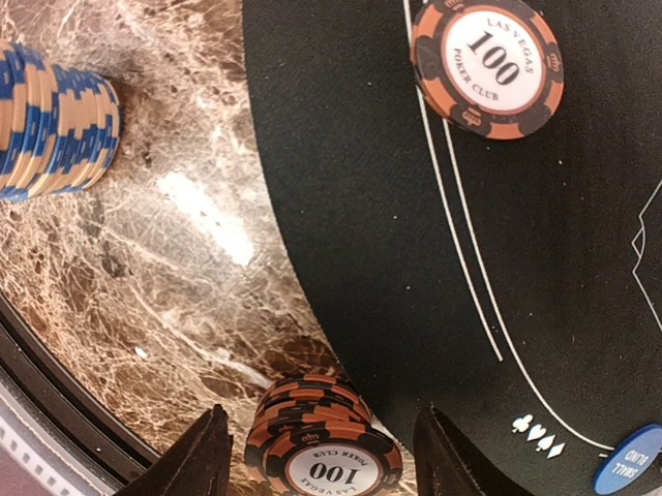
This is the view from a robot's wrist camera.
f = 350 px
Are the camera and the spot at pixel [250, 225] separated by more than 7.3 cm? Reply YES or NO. YES
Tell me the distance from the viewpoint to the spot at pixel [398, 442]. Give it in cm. 11.4 cm
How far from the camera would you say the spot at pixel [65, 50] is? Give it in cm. 8.6 cm
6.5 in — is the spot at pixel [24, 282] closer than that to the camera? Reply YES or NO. YES
